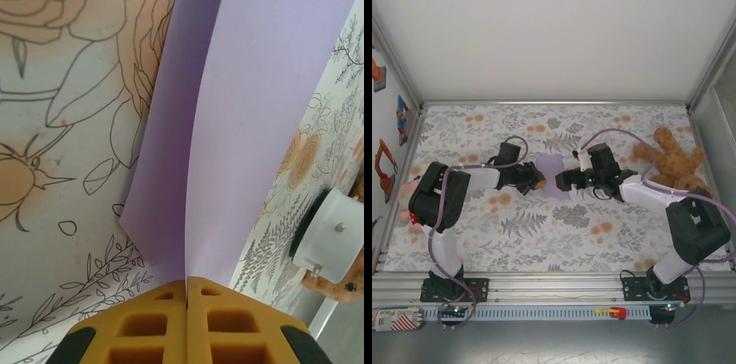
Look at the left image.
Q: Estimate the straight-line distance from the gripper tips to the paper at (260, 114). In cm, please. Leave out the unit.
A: 7.3
